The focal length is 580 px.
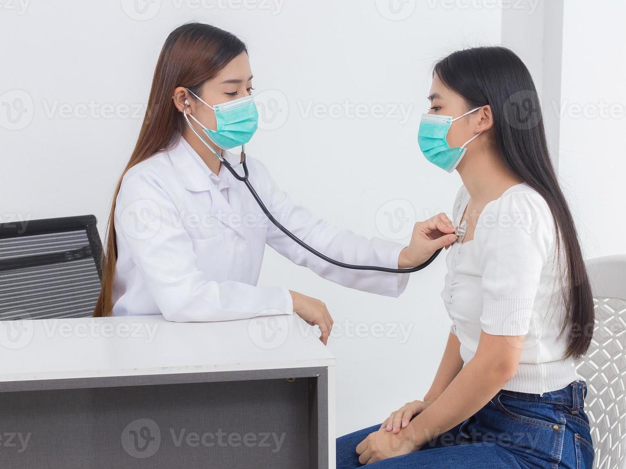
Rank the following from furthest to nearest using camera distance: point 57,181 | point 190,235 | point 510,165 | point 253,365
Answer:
1. point 57,181
2. point 190,235
3. point 510,165
4. point 253,365

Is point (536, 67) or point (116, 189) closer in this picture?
point (116, 189)

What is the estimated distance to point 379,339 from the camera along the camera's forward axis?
8.20ft

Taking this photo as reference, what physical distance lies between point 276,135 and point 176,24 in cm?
55

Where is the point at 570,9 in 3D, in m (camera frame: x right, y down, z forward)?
(0.99, -0.87, 2.27)

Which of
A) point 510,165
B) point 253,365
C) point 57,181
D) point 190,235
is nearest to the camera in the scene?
point 253,365

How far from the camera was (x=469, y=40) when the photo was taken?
7.87 feet

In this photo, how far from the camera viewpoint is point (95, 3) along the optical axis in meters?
2.09

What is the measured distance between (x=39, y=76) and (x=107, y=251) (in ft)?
3.46

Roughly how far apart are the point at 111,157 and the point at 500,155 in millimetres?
1536

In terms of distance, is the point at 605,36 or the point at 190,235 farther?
the point at 605,36

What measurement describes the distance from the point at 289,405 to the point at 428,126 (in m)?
0.61

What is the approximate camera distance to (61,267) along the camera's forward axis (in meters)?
1.70

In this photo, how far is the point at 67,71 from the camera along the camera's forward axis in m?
2.10

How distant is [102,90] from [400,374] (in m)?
1.67

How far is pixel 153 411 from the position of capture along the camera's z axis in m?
0.96

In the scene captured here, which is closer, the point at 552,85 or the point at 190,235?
the point at 190,235

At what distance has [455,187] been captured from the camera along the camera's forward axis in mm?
2450

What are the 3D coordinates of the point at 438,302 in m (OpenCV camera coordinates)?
(0.53, 0.29, 2.50)

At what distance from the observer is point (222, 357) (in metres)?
0.92

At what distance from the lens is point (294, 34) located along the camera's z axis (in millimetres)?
2247

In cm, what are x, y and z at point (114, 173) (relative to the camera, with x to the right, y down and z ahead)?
(-74, -23, 216)

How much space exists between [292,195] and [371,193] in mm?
326
